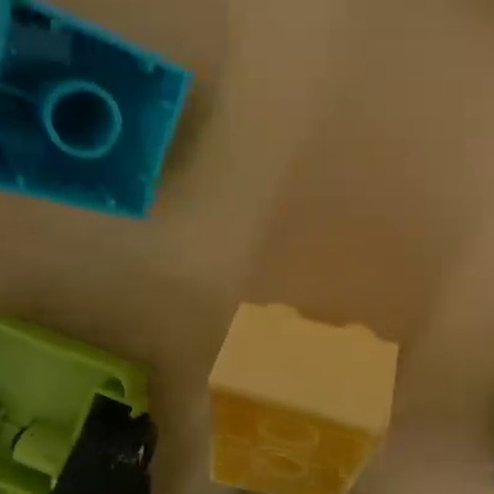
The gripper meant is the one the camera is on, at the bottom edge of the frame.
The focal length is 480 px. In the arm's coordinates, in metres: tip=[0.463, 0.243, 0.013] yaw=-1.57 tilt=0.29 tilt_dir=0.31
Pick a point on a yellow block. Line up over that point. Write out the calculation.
Yellow block: at (301, 399)
Spot straight below the gripper: (319, 472)
Gap right in the picture ≈ -0.003 m
Gap up in the picture ≈ 0.017 m
Picture right, in the arm's axes = (cos(yaw), sin(yaw)) = (cos(-1.57), sin(-1.57)) = (0.001, -1.000)
Picture up, in the arm's axes = (-sin(yaw), cos(yaw)) = (1.000, 0.001)
Move = gap right × picture right + gap up × picture up = -0.003 × (0.001, -1.000) + 0.017 × (1.000, 0.001) = (0.017, 0.003) m
Goal = tip + move = (0.463, 0.243) + (0.017, 0.003) = (0.480, 0.246) m
Length of the move = √(0.017² + 0.003²) = 0.017 m
Lined up already (within 0.02 m)? 0.017 < 0.02, so yes
